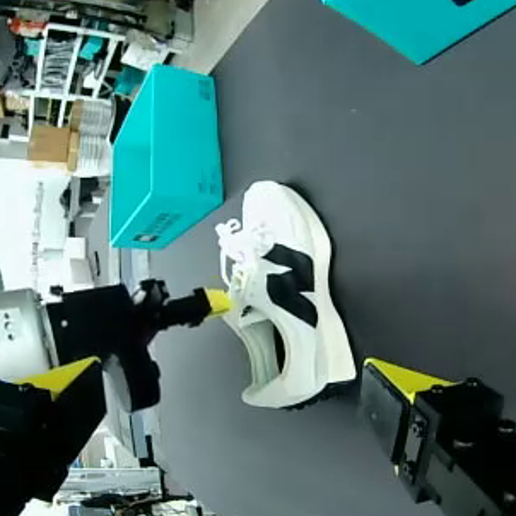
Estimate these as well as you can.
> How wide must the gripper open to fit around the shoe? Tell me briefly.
About 11.3 cm, judging by the image.
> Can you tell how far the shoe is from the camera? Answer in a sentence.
The shoe sits about 36.8 cm away.
